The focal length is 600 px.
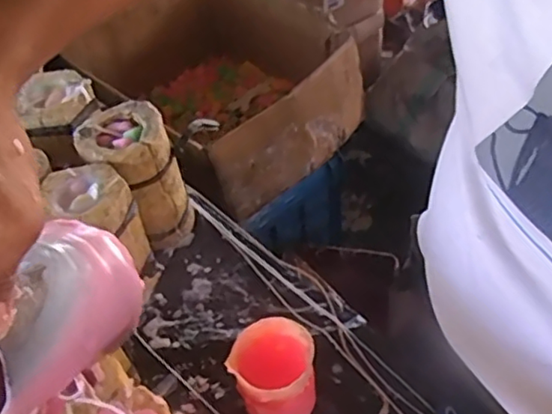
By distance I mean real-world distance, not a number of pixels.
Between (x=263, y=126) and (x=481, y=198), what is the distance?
25.89 inches

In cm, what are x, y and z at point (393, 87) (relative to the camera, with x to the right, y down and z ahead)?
(34.7, -35.3, 176.7)

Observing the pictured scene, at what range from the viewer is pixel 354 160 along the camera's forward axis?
1897 mm

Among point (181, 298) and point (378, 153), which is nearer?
point (181, 298)

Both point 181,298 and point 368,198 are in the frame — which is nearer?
point 181,298

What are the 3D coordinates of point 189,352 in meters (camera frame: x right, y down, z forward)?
(-0.092, 0.157, 0.648)

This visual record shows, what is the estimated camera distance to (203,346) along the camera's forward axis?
0.655 m

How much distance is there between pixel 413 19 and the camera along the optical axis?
2189 mm

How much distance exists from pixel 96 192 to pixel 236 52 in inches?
31.80

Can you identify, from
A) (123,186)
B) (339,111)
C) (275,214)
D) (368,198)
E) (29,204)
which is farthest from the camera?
(368,198)

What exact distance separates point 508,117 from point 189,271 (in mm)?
492

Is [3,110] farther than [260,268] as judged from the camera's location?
No

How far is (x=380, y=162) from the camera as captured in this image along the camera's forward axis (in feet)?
6.206

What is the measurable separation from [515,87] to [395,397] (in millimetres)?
406

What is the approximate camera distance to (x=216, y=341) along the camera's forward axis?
0.660 metres

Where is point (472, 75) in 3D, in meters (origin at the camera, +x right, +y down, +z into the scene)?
(0.101, -0.067, 0.307)

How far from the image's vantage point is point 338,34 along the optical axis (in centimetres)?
106.6

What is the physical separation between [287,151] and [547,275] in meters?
0.733

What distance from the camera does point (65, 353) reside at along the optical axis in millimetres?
334

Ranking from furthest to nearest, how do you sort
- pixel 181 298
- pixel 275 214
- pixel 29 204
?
pixel 275 214
pixel 181 298
pixel 29 204

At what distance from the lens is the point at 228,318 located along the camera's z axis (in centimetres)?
67.9

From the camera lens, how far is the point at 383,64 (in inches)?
84.41

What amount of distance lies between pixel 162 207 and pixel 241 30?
69.3 cm
